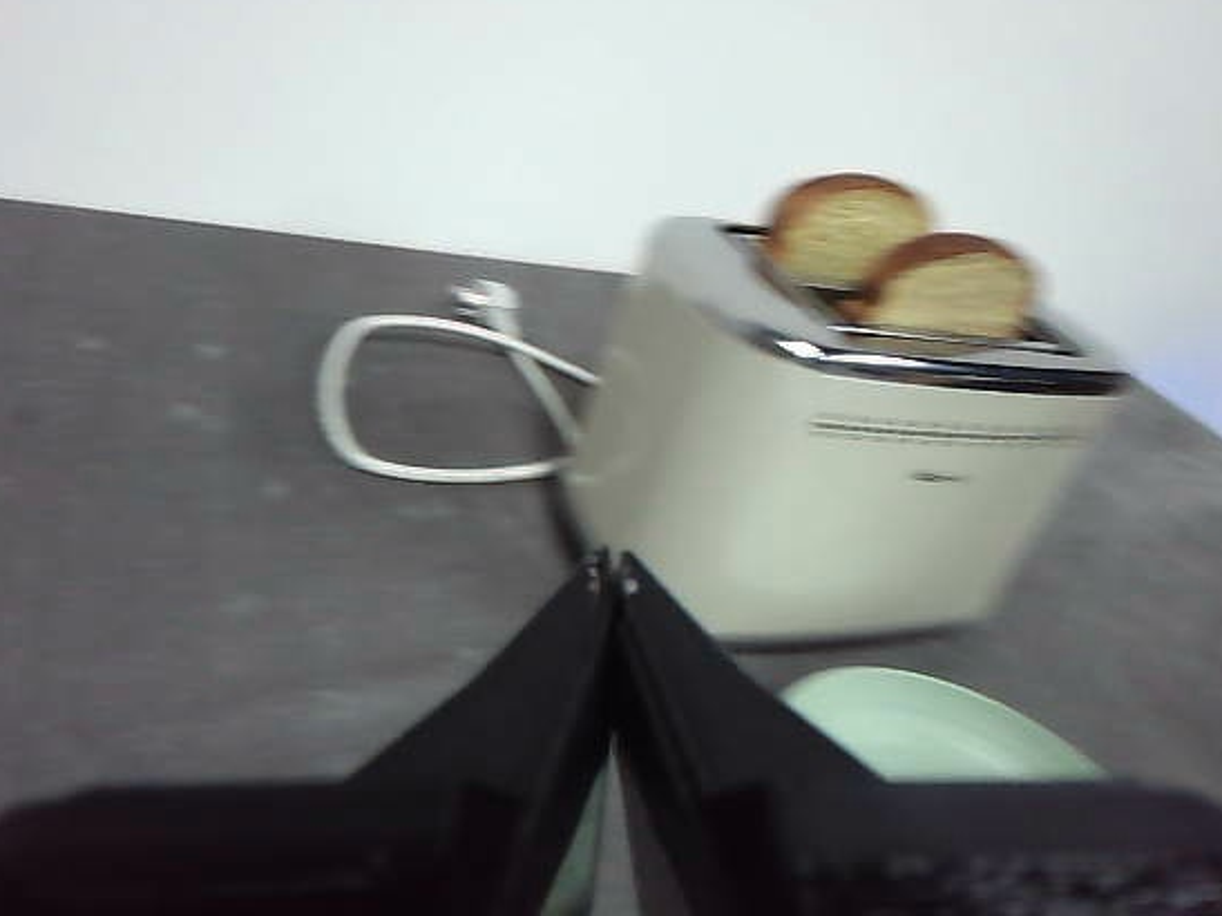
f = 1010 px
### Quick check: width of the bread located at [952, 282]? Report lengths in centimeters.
4.9 cm.

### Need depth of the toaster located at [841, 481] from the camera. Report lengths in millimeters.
454 mm.

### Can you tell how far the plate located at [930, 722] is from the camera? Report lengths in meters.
0.491 m.

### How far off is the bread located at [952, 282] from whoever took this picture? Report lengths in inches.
18.0 in.

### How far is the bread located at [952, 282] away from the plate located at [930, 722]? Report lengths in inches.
8.3 in.

